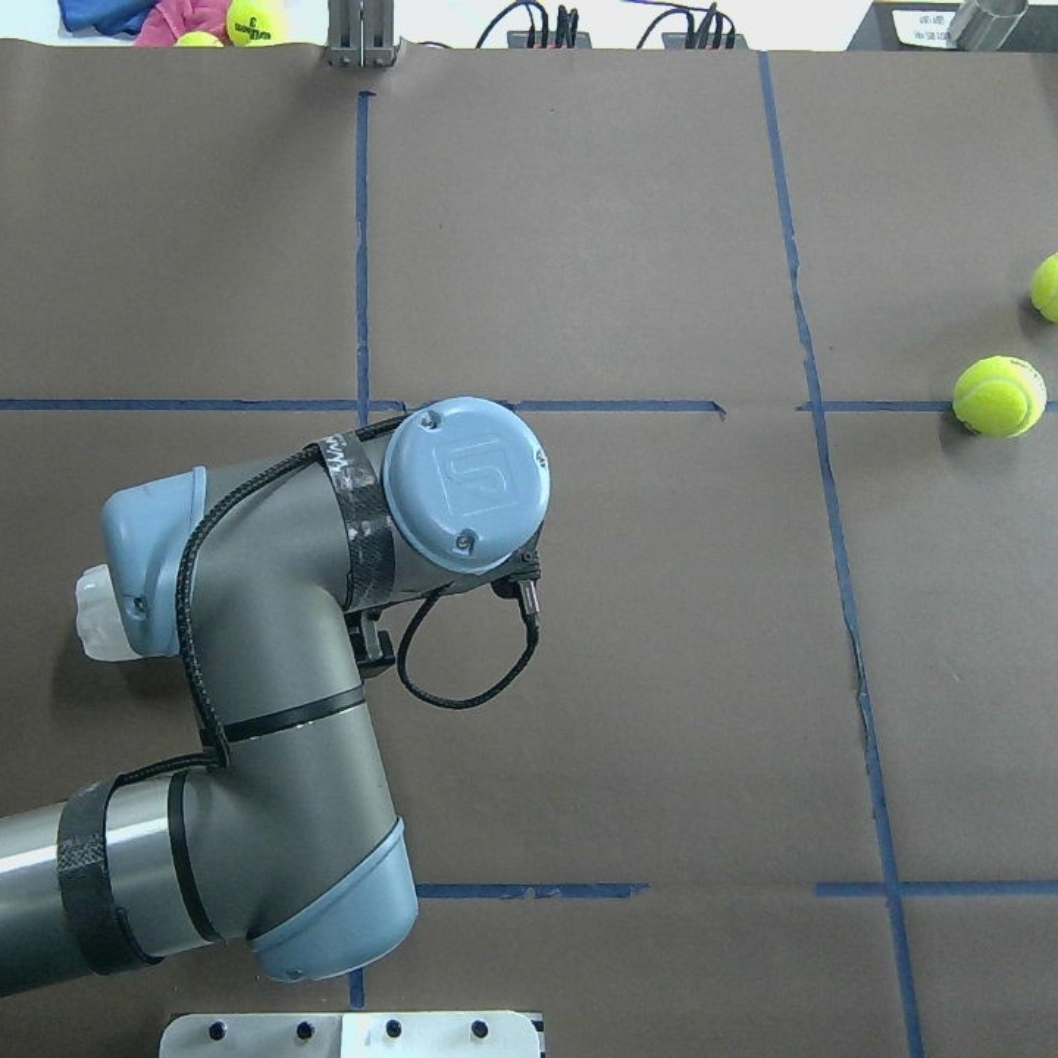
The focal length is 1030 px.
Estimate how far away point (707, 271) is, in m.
0.947
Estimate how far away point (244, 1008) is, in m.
0.721
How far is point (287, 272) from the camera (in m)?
0.944
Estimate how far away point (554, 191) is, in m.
0.978
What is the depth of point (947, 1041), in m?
0.728
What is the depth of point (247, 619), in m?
0.428
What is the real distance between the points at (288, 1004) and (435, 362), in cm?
53.1
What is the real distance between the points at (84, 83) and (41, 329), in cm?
28.2
